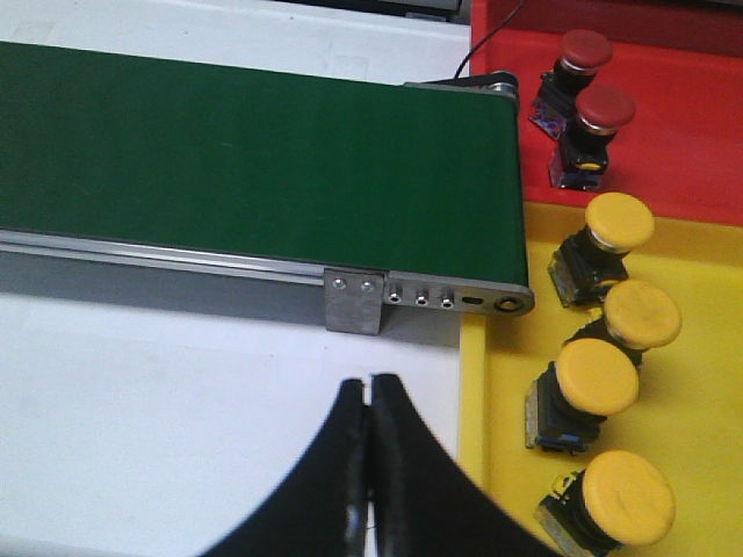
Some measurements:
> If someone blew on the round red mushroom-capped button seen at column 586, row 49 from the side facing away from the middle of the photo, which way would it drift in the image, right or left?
left
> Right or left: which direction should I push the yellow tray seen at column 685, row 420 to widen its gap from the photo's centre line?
right
